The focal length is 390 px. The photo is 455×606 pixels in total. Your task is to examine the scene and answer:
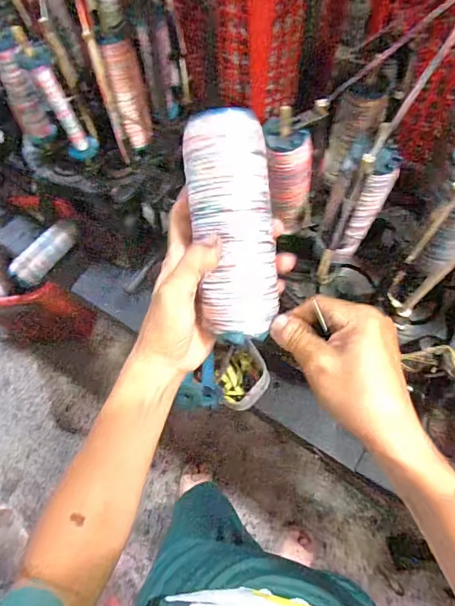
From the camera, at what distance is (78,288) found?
30.33 inches

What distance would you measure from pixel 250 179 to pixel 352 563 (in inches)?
44.67

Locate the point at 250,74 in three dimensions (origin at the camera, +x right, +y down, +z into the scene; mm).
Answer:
(44, -443, 758)

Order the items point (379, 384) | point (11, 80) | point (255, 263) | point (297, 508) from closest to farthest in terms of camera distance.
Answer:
point (379, 384) → point (255, 263) → point (11, 80) → point (297, 508)

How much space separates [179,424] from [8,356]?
24.26 inches

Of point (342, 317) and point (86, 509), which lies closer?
point (342, 317)

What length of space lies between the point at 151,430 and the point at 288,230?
0.292 meters

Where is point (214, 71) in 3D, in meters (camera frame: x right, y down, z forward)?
(-0.023, -0.434, 0.735)

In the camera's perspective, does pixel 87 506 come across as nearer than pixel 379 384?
No

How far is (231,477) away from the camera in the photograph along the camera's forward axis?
1144mm

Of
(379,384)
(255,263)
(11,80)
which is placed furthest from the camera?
(11,80)

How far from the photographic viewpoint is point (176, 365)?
283 millimetres

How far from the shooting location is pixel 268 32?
0.707 m

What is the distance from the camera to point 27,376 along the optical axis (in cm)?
129.9

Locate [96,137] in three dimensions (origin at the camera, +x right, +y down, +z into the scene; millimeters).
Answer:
(-201, -254, 600)

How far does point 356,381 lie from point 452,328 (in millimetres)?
287

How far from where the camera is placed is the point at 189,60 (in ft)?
2.292

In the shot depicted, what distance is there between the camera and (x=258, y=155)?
26.9 centimetres

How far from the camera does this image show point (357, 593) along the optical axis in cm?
47.5

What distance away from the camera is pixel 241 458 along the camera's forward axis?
1.164 metres

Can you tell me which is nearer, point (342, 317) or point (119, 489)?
point (342, 317)

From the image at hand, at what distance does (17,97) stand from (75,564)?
1.923 feet

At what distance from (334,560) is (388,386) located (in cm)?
104.7
